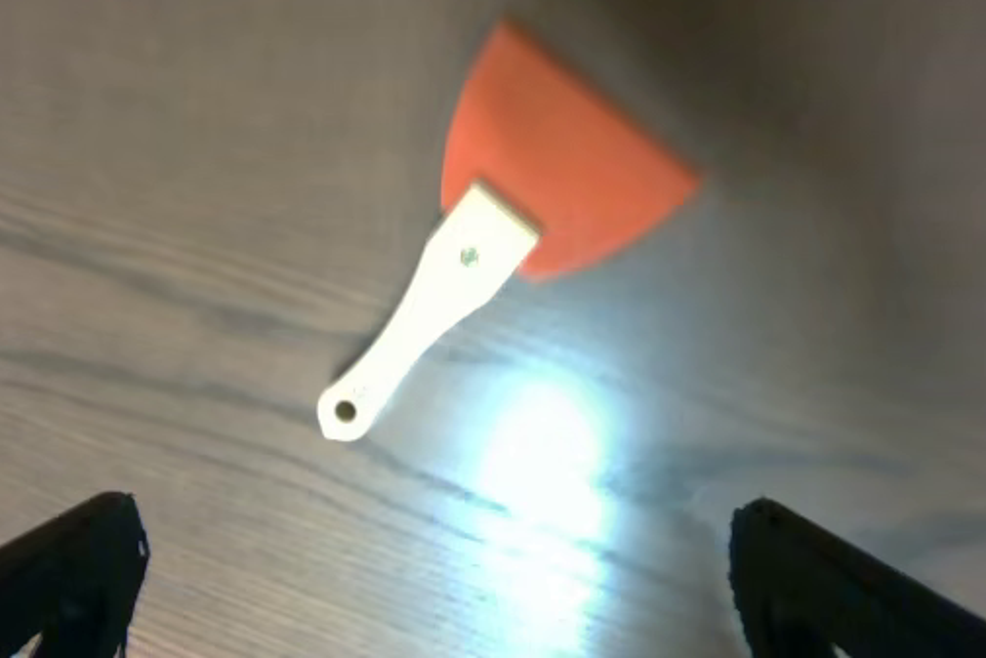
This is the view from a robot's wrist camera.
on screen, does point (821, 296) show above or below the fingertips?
Above
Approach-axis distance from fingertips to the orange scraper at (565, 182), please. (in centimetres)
17.1 centimetres
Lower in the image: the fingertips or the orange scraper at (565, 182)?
The fingertips
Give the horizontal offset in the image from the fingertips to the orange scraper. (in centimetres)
Right by 4.9 centimetres
